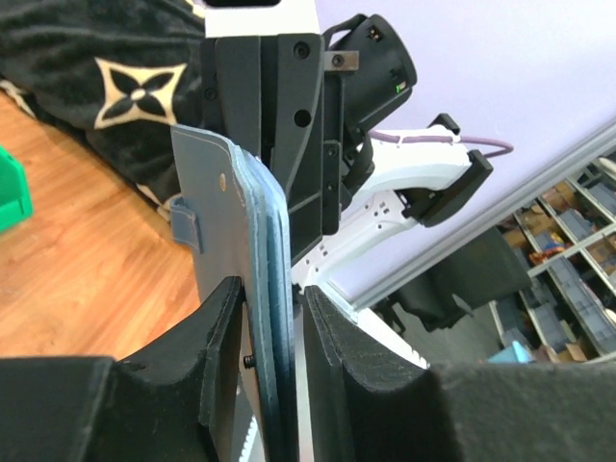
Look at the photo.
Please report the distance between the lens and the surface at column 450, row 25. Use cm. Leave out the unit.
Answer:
72.1
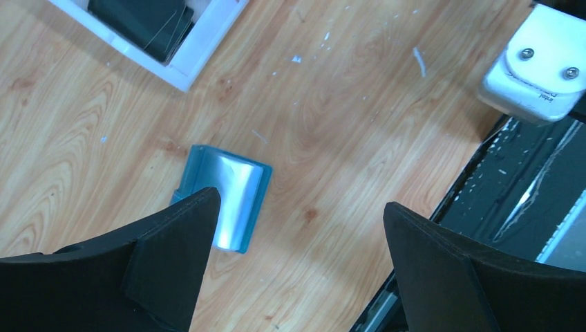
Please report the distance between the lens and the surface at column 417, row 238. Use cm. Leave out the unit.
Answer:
10.6
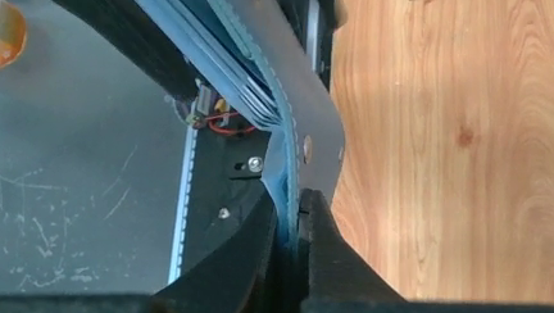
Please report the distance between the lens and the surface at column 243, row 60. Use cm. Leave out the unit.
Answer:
13.5
